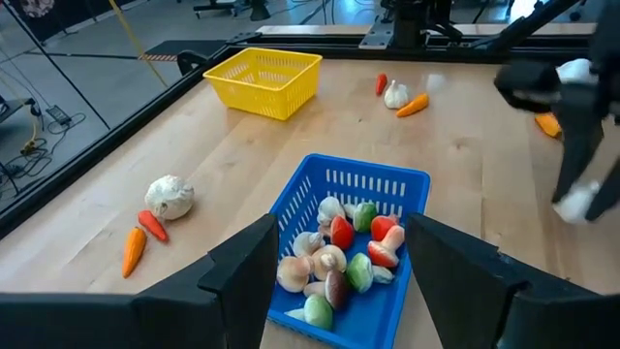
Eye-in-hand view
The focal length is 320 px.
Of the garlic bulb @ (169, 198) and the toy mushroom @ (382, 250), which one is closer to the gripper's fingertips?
toy mushroom
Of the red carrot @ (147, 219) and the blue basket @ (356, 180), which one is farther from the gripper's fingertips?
red carrot
